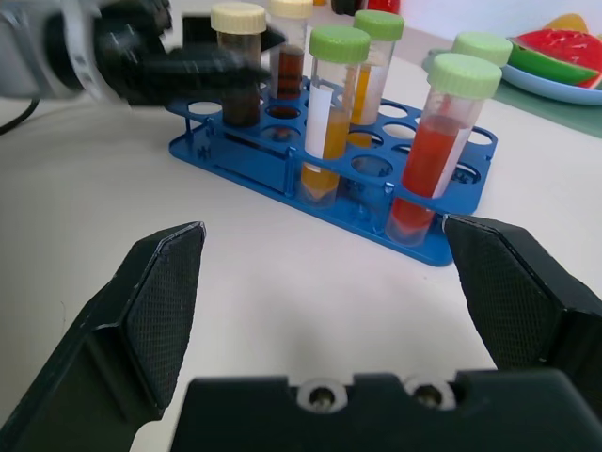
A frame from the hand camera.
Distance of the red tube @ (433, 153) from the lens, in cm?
20.7
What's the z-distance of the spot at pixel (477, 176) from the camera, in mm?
250
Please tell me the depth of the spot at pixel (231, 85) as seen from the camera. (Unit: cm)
21.2
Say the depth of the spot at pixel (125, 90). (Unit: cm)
21.9
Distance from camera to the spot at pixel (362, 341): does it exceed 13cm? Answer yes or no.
yes
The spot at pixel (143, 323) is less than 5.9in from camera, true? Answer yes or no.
yes
